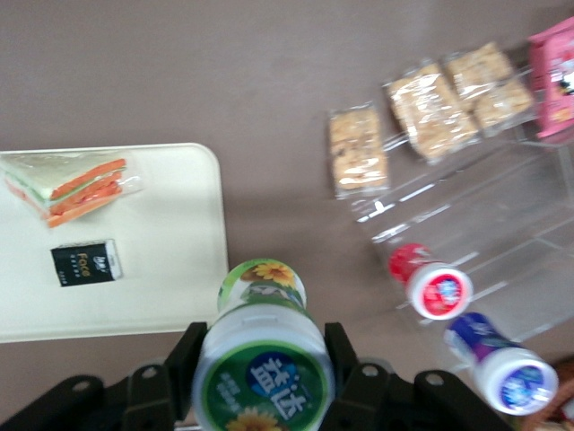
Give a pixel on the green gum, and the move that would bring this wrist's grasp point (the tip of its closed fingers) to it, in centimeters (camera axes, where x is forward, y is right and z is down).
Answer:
[262, 351], offset (-3.3, 0.0, -0.5)

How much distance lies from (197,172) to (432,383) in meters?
0.41

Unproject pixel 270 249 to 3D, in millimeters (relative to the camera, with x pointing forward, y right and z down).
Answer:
(489, -29, 47)

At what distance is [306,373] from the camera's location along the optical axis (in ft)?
0.41

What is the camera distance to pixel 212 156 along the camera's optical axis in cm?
45.2

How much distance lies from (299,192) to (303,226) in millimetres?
49

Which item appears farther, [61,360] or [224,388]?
[61,360]

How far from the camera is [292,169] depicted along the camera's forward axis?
0.46m

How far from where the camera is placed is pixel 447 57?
1.431 ft

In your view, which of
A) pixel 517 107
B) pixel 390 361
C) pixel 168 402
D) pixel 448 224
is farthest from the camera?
pixel 390 361

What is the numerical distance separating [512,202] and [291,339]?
487 mm

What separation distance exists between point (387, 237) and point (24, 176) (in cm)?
45.0

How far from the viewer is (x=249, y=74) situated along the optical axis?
0.43m

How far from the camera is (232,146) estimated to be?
0.45 meters

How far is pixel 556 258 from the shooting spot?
0.51m

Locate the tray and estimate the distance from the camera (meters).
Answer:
[179,242], 0.478 meters

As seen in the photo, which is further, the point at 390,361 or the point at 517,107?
the point at 390,361

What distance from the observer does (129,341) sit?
0.51m

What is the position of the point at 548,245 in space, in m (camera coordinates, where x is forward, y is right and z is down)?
(0.508, 0.382, 0.044)
